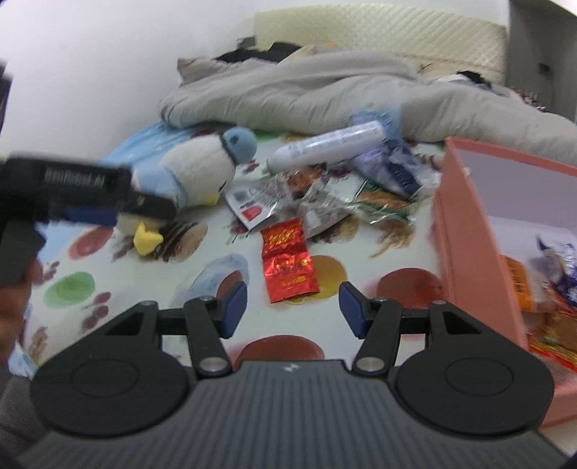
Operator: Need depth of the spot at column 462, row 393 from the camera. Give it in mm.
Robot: about 40 mm
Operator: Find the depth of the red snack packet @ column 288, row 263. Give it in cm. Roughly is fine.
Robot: about 30 cm
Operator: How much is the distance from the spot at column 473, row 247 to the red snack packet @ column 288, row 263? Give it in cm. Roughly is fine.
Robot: about 19 cm
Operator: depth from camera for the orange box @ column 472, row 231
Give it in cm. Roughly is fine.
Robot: about 19 cm
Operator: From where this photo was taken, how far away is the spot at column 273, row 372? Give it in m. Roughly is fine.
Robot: about 0.05 m
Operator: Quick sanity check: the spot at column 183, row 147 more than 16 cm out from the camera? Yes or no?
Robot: yes
